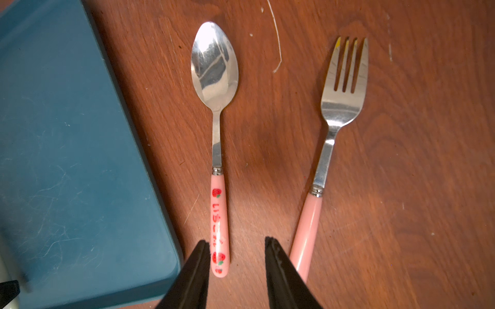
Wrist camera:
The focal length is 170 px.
**Question:** Down or up in the picture: which way must the blue tray at pixel x=88, y=234 go to end up at the spoon at pixel x=214, y=60?
**Answer:** Up.

**Question:** Hey, can you tell whether the gripper is left or right of the blue tray at pixel x=88, y=234 in this picture?
**Answer:** Right.

**Question:** Is the spoon at pixel x=214, y=60 left of the claw? True or false?
**Answer:** True.

